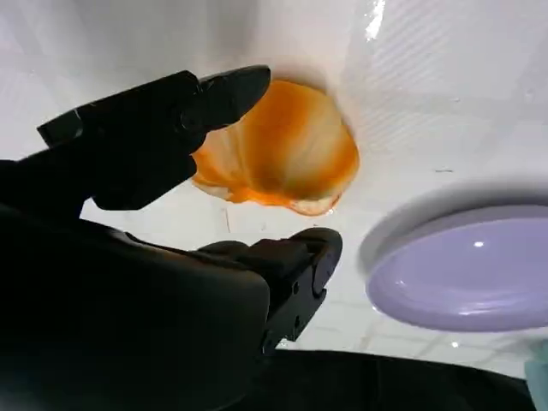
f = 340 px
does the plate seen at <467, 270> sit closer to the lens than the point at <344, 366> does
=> Yes.
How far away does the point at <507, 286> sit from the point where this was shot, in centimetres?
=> 30.2 centimetres.
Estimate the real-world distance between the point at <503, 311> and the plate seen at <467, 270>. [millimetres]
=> 75 millimetres.
